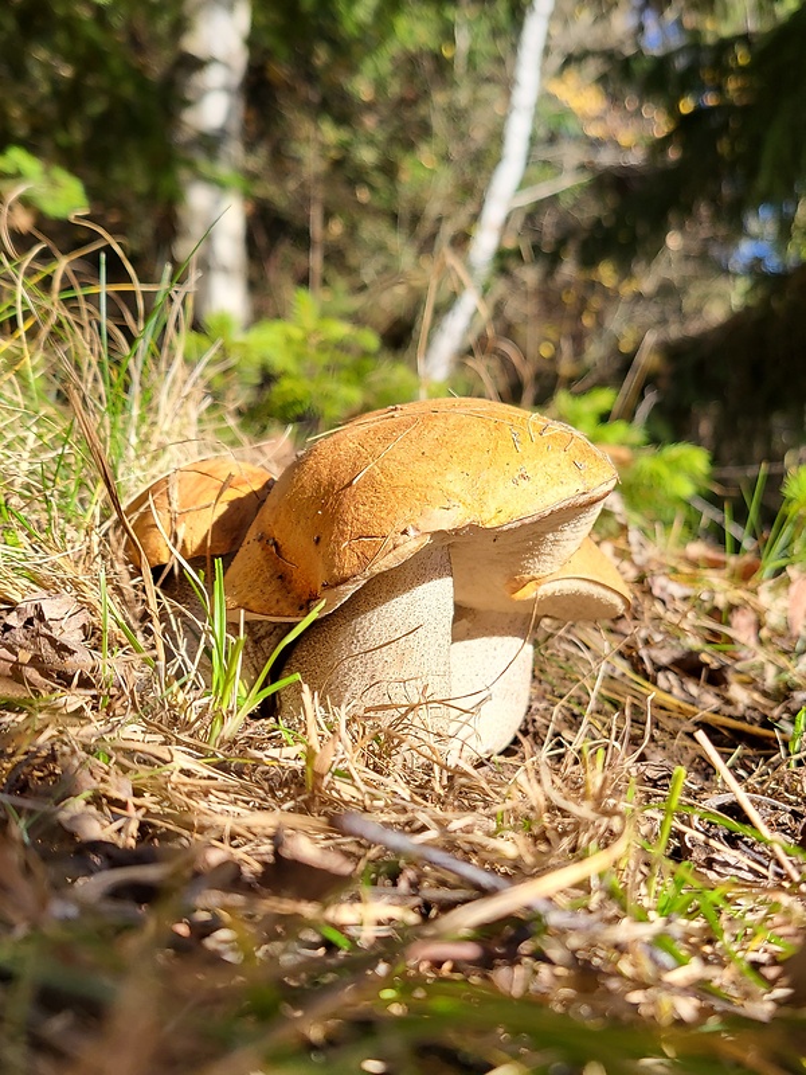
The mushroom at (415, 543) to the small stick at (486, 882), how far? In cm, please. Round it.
13
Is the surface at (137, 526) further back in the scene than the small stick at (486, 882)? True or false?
True
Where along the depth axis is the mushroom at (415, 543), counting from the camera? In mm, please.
345
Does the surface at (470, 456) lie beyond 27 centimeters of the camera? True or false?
True
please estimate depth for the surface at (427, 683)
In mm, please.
399
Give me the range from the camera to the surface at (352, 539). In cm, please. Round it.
35
